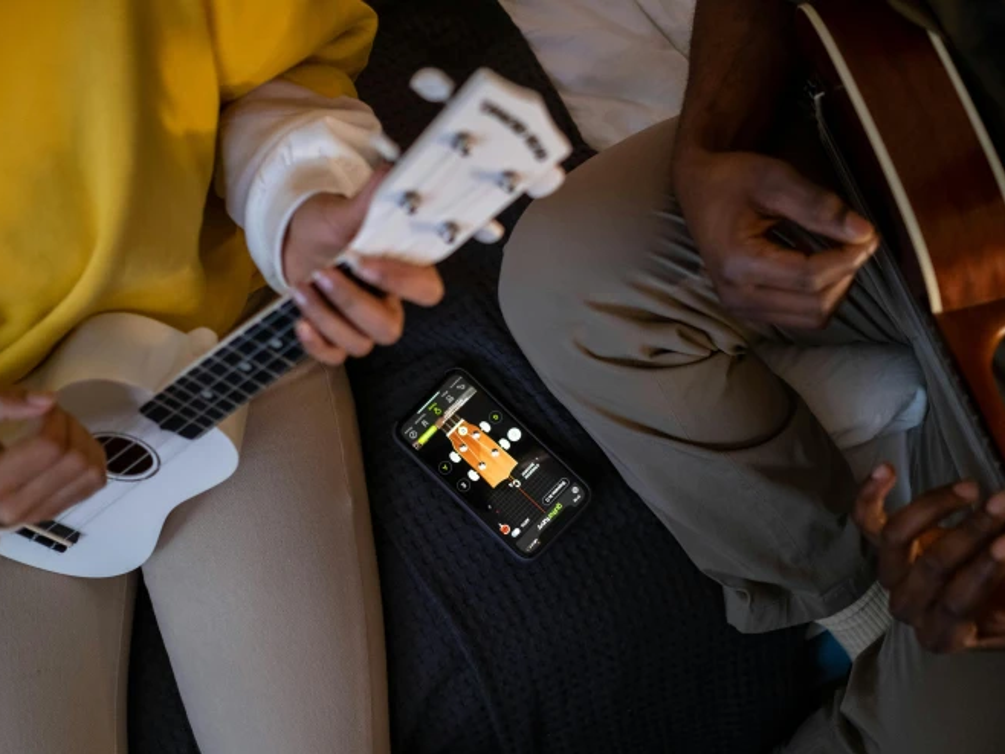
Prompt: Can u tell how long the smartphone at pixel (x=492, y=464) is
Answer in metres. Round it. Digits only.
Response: 0.14

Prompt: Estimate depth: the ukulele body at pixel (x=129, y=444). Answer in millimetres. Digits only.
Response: 790

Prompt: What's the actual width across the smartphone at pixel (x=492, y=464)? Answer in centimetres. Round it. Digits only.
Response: 7

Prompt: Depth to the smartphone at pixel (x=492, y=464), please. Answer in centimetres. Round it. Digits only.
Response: 97

